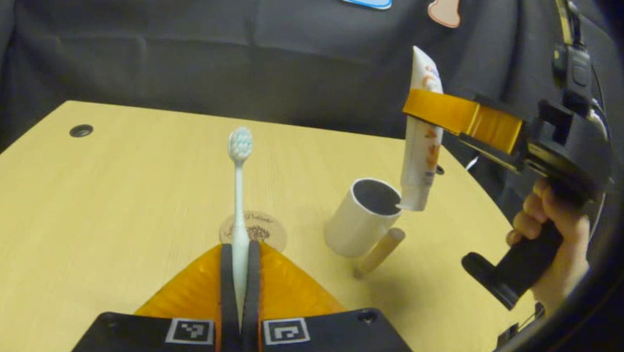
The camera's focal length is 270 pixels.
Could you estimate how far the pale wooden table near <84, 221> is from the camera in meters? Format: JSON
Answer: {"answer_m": 0.265}
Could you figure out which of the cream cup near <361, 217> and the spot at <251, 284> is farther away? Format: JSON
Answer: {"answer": "cream cup near <361, 217>"}
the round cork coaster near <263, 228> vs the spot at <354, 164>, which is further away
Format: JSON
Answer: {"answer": "spot at <354, 164>"}
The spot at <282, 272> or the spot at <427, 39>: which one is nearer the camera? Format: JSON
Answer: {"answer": "spot at <282, 272>"}
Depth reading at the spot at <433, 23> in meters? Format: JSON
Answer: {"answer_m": 0.692}
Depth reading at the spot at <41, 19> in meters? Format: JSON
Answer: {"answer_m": 0.369}
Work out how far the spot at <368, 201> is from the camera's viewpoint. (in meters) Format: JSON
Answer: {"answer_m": 0.402}
